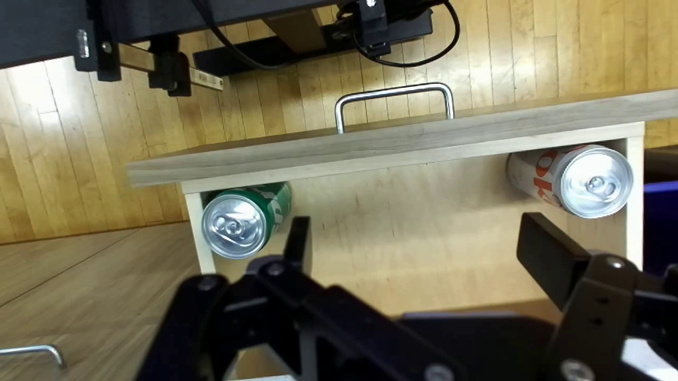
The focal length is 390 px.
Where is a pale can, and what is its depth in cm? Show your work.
Pixel: (578, 180)
Endpoints: (567, 146), (572, 215)
Span in the image = √((572 - 567)² + (215 - 146)²) = 69 px
Actual span ≈ 5.4 cm
Distance = focal length · actual span / span in the image = 390 · 5.4 / 69 = 30.5 cm
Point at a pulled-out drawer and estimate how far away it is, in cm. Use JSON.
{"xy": [424, 139], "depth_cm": 28.8}
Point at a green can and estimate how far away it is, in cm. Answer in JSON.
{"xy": [243, 221], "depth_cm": 30.7}
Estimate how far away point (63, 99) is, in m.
1.099
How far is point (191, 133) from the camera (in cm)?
110.3
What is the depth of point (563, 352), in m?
0.072
